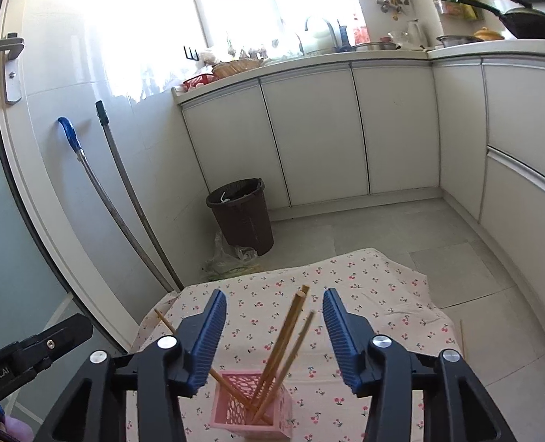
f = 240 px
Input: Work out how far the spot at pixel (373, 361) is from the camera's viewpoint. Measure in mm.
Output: around 66 mm
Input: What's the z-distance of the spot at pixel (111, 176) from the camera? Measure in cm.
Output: around 60.4 cm
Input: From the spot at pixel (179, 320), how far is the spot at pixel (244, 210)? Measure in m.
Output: around 0.544 m
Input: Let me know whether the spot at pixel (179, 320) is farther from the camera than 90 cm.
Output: no
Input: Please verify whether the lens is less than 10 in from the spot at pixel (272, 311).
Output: no
